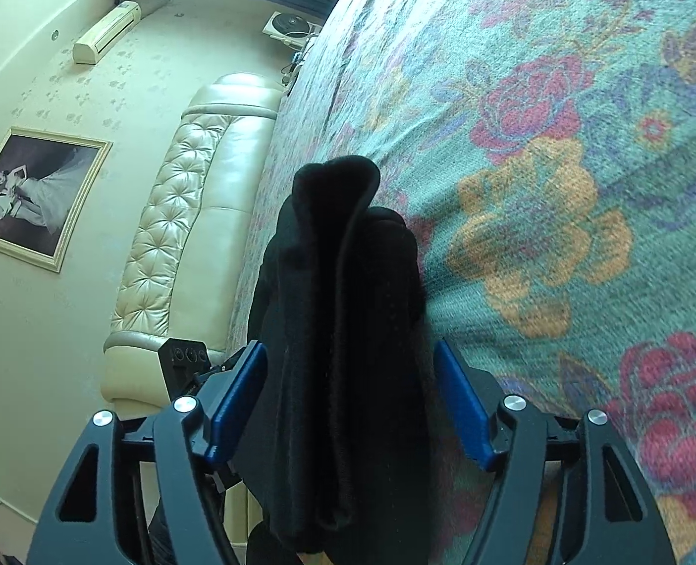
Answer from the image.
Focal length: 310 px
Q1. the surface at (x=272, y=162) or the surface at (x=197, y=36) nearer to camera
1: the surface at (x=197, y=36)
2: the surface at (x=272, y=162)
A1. 2

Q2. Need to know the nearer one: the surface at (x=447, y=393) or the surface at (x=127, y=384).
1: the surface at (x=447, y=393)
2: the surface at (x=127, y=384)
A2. 1

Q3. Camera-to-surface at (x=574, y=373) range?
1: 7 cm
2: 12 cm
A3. 1

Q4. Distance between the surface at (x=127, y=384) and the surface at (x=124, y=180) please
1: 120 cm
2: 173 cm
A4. 1

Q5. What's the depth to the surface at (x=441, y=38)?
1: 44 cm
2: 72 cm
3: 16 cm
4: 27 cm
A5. 3

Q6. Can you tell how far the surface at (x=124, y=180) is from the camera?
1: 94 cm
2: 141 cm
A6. 2

